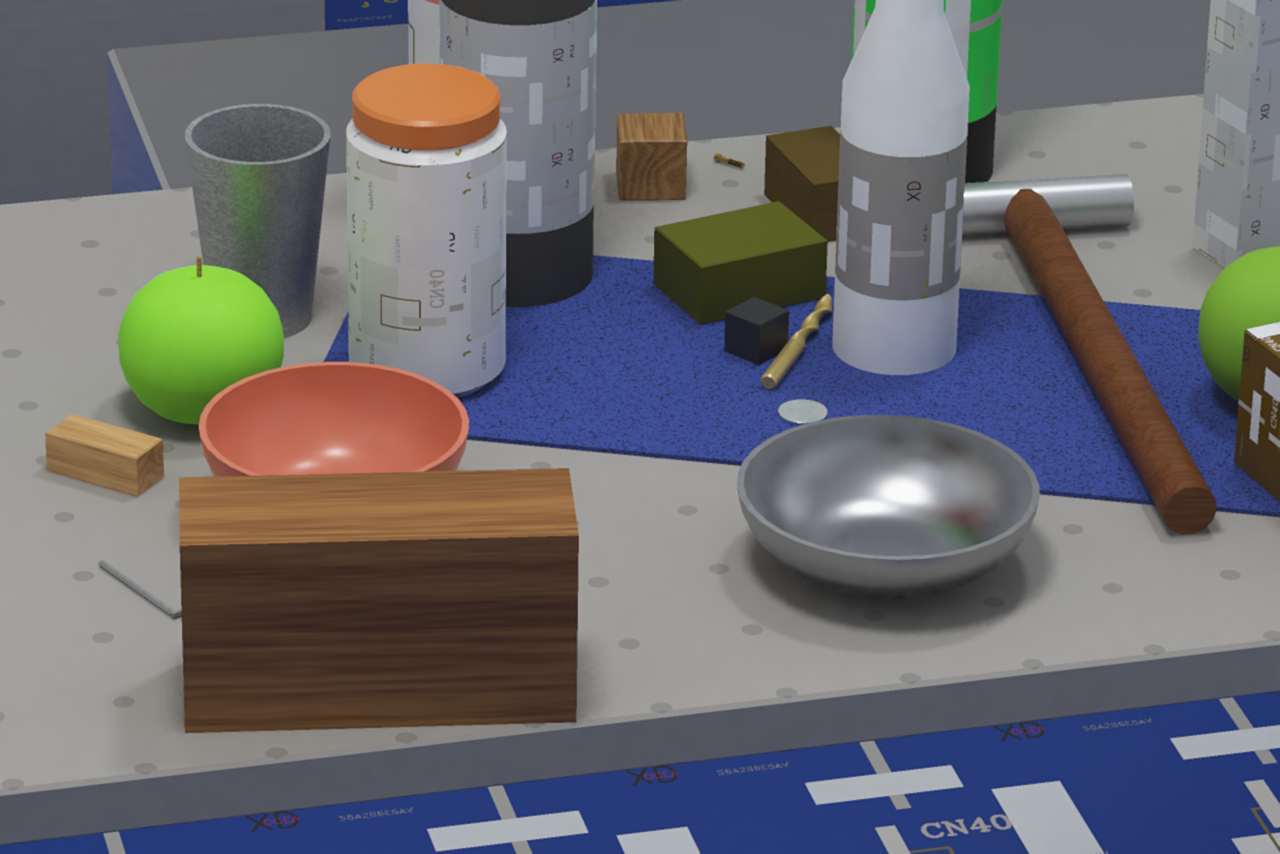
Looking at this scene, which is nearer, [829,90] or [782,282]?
[782,282]

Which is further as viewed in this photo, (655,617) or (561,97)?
(561,97)

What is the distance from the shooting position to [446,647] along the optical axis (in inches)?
85.43

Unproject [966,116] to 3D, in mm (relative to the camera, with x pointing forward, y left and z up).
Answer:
(2435, -154, 146)

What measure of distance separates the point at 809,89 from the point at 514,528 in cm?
165.7

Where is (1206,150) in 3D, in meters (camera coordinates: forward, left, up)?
(2.579, -0.283, 0.138)

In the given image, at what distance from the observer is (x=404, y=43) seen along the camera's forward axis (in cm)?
383.8

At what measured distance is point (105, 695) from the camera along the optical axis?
2205 millimetres

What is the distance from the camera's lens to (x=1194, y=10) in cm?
391.8

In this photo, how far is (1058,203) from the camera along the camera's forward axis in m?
2.609

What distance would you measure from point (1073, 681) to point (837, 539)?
0.468 ft

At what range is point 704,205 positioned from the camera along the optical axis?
2645 millimetres

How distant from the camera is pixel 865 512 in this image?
234.9cm

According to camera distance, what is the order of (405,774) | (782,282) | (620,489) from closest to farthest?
(405,774) → (620,489) → (782,282)

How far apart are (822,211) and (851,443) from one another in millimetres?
268

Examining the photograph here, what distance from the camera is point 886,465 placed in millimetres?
2359

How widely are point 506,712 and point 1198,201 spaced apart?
0.579 metres
